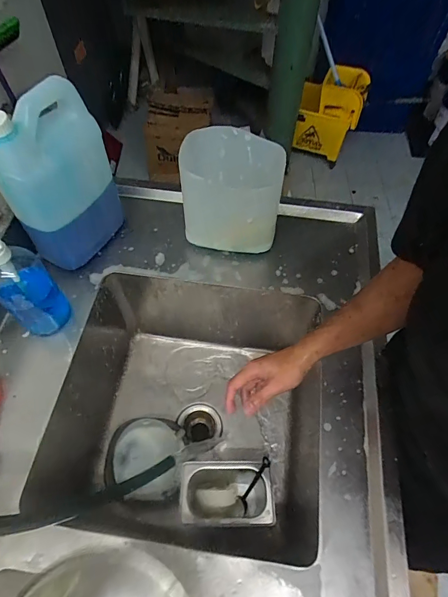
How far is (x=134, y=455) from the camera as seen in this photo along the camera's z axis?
2.798 ft

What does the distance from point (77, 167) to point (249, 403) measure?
51.1 centimetres

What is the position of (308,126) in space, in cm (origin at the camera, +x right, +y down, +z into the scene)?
(47.9, -97.1, 209.0)

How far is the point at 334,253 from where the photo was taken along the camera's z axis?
0.825 metres

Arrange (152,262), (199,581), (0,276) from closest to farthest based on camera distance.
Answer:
(199,581) → (0,276) → (152,262)

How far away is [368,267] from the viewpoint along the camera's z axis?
0.803m

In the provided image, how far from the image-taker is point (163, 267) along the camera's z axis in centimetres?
79.7

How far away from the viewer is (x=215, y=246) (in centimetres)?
80.0

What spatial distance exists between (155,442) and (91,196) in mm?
569

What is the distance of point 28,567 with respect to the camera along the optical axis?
52.5cm

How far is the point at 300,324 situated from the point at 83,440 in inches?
20.77

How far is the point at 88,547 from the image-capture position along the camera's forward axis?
53.7 cm

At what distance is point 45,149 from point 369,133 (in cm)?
226.4

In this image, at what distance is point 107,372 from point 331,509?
55.5cm

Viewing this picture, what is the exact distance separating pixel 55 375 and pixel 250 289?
412 mm

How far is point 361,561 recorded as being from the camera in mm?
531

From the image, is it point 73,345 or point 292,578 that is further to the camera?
point 73,345

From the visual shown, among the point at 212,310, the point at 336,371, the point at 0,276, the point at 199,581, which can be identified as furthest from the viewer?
the point at 212,310

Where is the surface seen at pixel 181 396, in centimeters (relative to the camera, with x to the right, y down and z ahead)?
(-11.0, 25.3, 96.1)

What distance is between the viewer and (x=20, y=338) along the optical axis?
2.316 feet

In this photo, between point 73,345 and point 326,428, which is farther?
point 73,345

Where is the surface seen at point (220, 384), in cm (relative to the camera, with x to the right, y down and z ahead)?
(-0.9, 22.8, 98.5)
